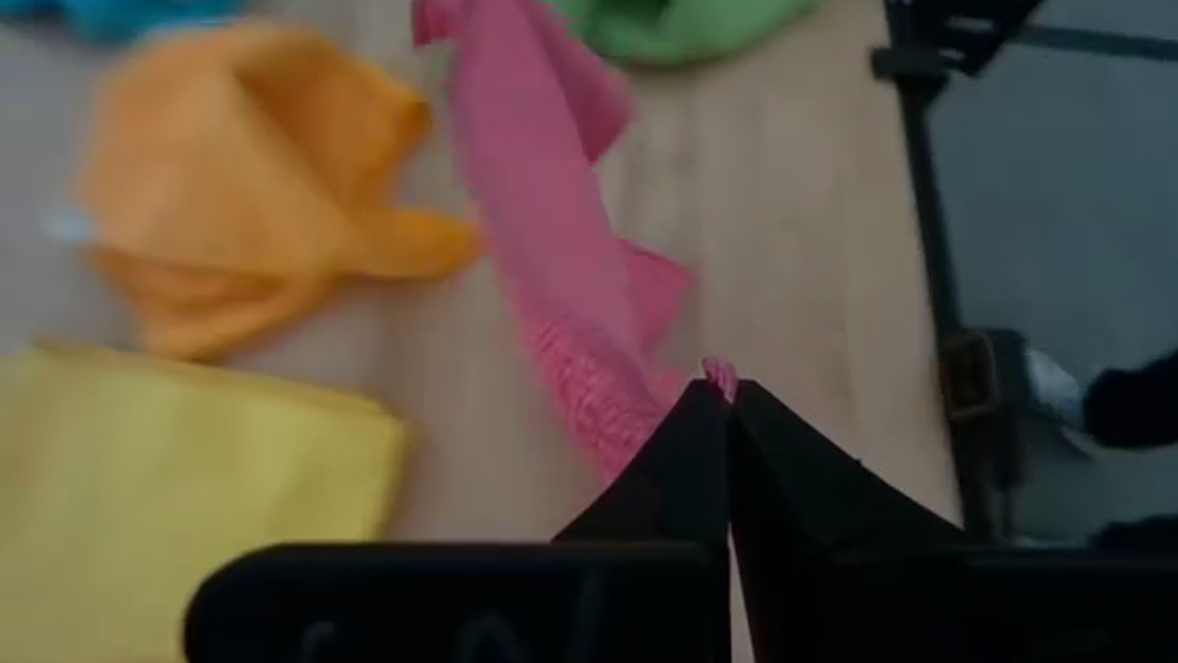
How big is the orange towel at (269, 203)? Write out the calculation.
Physical span ≈ 16.9 cm
Edges: (206, 29), (308, 311)
Span in pixels = √((308 - 206)² + (311 - 29)²) = 300 px
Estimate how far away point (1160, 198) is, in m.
1.545
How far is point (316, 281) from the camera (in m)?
0.371
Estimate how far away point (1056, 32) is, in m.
1.696
